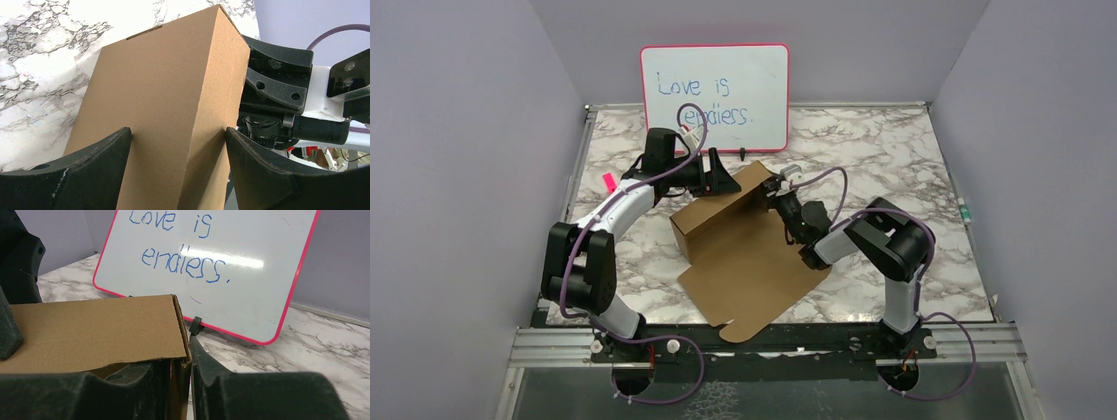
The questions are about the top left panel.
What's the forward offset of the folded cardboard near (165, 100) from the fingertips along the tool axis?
Approximately 1.1 cm
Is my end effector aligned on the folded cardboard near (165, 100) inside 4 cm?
Yes
